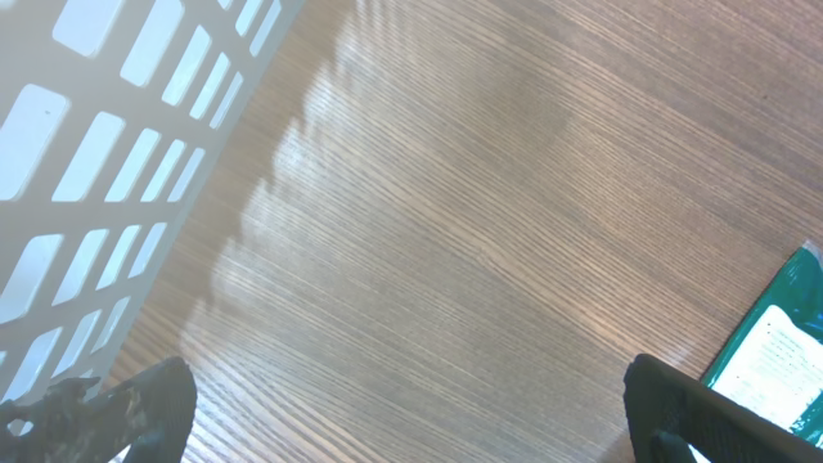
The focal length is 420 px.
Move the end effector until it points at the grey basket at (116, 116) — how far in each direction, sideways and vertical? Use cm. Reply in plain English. Translate 9.6cm left and 4.7cm up.
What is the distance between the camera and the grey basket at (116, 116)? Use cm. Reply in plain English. Its depth is about 13.5cm.
